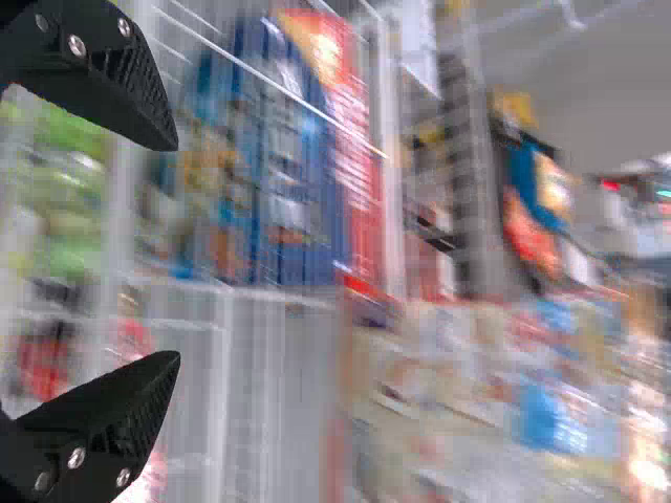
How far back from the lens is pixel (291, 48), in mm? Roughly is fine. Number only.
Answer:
387
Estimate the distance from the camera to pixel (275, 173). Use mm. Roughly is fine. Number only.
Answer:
376
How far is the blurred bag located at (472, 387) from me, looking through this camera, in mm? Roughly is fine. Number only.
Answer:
240
